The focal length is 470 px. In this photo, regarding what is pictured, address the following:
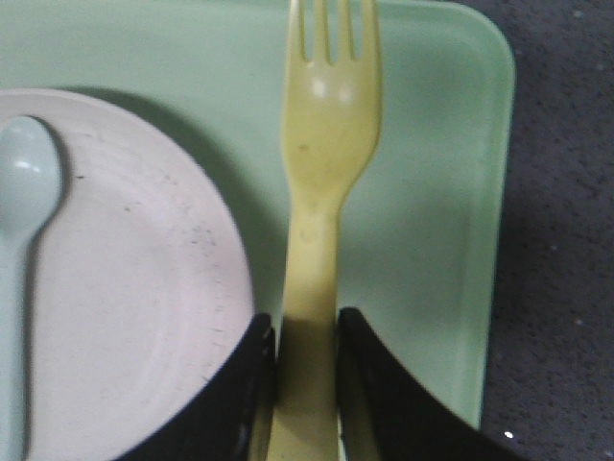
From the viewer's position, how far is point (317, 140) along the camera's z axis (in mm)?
106

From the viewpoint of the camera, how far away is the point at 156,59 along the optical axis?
0.221 m

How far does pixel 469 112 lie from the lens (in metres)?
0.220

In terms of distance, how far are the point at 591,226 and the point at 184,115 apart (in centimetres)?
19.5

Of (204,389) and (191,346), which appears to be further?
(191,346)

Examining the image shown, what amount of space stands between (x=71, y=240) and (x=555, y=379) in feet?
0.749

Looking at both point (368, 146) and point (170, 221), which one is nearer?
point (368, 146)

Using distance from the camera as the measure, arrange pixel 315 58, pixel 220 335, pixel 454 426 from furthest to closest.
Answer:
pixel 220 335, pixel 315 58, pixel 454 426

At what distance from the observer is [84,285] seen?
213 mm

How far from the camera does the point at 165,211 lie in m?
0.212

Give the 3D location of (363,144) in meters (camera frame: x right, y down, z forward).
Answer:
(0.013, -0.017, 0.106)

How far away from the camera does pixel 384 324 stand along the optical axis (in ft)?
0.708

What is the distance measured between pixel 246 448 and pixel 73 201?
0.598 ft

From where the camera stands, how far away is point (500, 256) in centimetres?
22.0

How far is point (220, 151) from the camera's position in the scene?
0.220 m

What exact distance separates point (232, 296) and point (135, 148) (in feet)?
0.250

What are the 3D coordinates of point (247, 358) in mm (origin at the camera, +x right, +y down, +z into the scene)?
(-11, 26, 90)

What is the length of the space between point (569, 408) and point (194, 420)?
20.8cm

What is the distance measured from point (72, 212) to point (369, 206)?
5.29 inches

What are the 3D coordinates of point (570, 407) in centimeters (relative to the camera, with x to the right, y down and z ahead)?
(12.1, 8.6, 21.7)

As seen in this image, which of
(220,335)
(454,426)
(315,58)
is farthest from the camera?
(220,335)

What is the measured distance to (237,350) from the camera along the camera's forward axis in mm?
94

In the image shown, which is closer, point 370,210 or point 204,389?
point 204,389
